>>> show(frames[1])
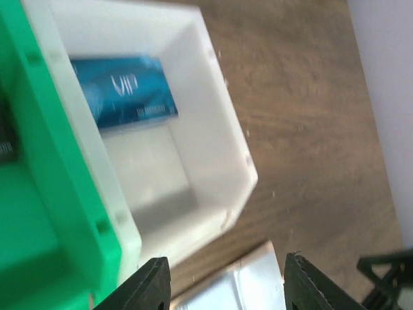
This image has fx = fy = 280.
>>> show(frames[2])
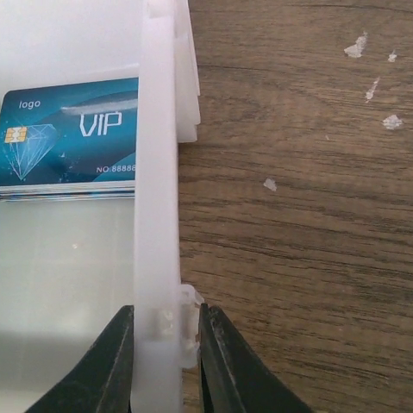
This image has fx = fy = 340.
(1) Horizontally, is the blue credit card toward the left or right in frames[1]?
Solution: left
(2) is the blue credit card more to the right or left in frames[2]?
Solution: left
